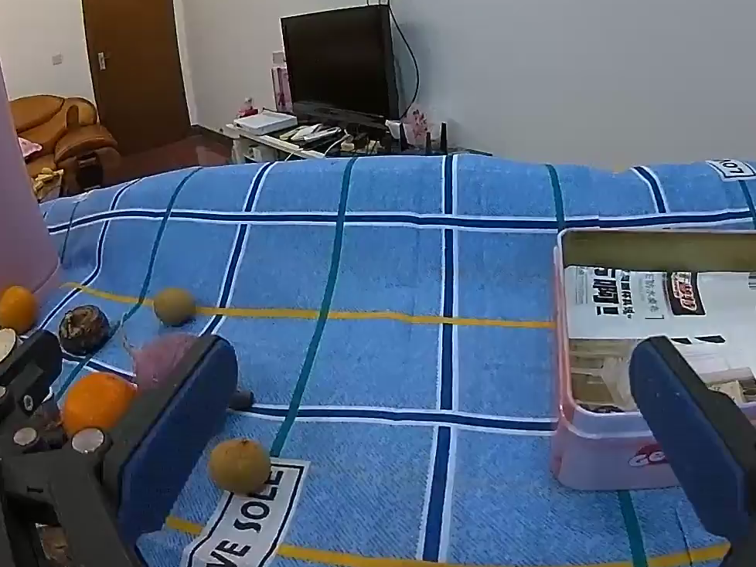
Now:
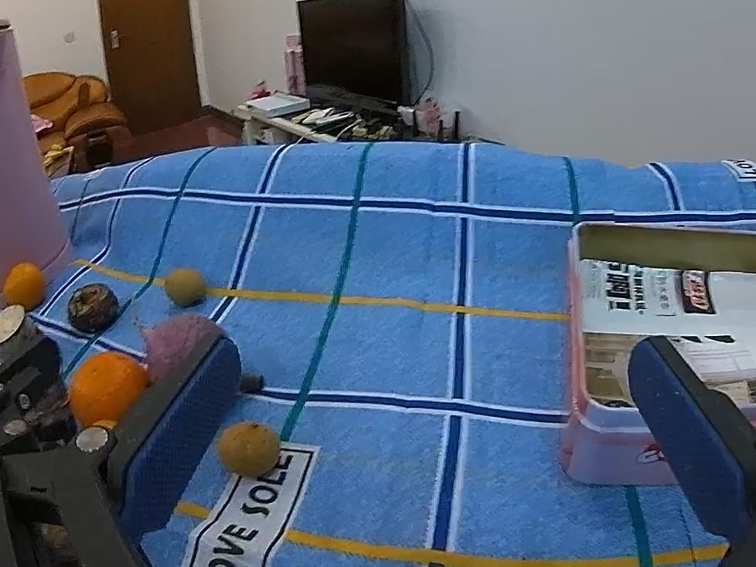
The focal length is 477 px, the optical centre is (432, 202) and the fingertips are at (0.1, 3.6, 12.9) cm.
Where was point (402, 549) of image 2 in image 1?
[394, 560]
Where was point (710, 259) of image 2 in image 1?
[698, 260]
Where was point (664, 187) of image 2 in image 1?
[649, 190]
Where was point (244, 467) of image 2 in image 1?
[235, 484]
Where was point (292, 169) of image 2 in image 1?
[278, 186]
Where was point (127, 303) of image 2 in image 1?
[118, 324]
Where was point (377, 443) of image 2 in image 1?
[367, 456]
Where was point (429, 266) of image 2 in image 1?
[416, 279]
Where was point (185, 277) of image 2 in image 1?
[175, 297]
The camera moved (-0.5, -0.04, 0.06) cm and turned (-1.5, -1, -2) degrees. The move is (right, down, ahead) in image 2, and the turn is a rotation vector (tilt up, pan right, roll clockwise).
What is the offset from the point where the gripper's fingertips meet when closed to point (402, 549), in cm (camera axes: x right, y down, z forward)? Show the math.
Match in image 1: (394, 560)
Lens distortion: too large to triangulate
Estimated depth ≈ 14.0 cm
Right of the camera ≈ -1.1 cm
Down from the camera ≈ 12.7 cm
From the fingertips = (right, down, depth) - fingertips = (-1.1, 12.7, 14.0) - (0.1, 3.6, 12.9) = (-1.2, 9.1, 1.1) cm
Would the fingertips close on that exact spot? no
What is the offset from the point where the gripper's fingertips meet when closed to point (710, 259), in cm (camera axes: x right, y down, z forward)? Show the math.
Match in image 1: (698, 260)
Lens distortion: too large to triangulate
Estimated depth ≈ 27.2 cm
Right of the camera ≈ 18.2 cm
Down from the camera ≈ 3.7 cm
From the fingertips = (right, down, depth) - fingertips = (18.2, 3.7, 27.2) - (0.1, 3.6, 12.9) = (18.1, 0.1, 14.3) cm
Would the fingertips close on that exact spot? no
